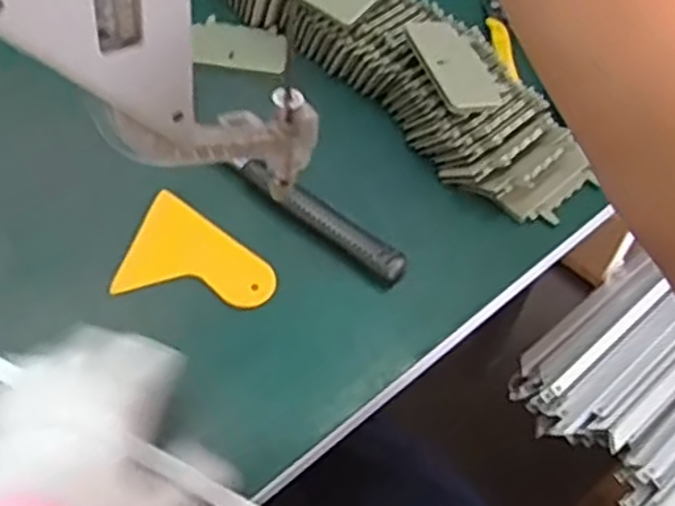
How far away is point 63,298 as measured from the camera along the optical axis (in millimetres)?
512

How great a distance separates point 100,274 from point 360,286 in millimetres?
170

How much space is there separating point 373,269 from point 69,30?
1.055 feet

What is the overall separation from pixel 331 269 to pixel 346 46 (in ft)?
0.587

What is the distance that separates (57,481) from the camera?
35.9cm

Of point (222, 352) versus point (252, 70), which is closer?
point (222, 352)

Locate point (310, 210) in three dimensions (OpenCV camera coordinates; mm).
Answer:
(-18, -29, 542)

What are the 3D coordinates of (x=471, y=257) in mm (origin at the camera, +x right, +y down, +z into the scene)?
(91, 3, 548)

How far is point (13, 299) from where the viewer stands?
0.510 m

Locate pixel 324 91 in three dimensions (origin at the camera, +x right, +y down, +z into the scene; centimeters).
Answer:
(-1.0, -12.4, 61.8)

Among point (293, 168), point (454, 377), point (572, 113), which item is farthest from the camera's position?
point (454, 377)

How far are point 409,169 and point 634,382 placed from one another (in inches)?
9.24

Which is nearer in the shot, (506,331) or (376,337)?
(376,337)

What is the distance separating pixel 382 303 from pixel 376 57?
0.189m

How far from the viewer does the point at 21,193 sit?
57.5 cm

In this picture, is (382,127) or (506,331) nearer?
(382,127)

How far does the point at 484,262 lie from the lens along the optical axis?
546 mm

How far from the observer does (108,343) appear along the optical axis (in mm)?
451

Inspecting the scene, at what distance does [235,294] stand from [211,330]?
3.1cm

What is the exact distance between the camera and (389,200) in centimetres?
56.2

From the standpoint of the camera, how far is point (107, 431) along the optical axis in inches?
15.17

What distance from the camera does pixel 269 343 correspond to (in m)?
0.501

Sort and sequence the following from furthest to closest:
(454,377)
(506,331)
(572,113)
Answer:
(506,331)
(454,377)
(572,113)
